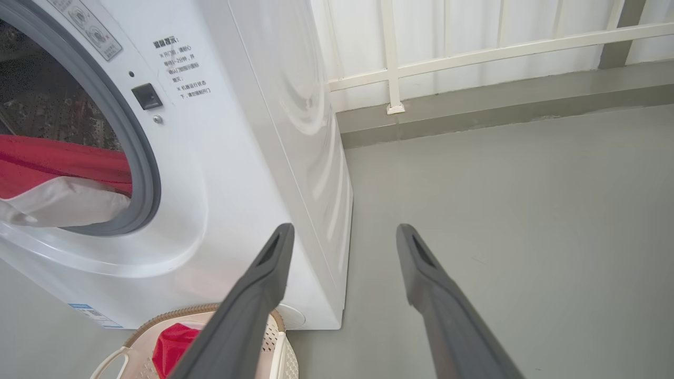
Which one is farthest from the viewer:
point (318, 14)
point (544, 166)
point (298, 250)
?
point (318, 14)

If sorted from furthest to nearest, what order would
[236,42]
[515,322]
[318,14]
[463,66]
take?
[463,66], [318,14], [515,322], [236,42]

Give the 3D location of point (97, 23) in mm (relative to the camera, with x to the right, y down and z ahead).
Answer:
(-188, -131, 193)

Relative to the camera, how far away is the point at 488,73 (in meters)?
0.91

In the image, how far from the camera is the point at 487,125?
81.5cm

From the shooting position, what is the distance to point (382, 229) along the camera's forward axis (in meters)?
0.61

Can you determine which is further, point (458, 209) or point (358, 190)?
point (358, 190)

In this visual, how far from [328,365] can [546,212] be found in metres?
0.52

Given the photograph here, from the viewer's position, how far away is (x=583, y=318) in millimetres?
369

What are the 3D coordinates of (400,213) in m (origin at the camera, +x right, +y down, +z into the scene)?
(0.158, 0.060, 0.631)

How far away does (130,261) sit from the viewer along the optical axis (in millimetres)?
391

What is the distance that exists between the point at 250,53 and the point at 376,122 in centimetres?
69.7

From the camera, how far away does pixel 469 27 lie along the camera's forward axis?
0.81m

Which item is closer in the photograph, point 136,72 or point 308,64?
point 136,72

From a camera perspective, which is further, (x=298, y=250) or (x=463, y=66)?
(x=463, y=66)

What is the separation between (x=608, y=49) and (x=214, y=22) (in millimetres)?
1253

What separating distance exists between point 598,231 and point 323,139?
0.54m

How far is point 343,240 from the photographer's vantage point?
0.53m

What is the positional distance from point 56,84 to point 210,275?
0.49 m

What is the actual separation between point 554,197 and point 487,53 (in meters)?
0.53

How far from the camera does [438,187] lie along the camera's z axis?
666 mm

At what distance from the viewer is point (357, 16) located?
79.1 cm

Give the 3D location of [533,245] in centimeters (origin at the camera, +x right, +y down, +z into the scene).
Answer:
(37.3, 10.7, 48.1)
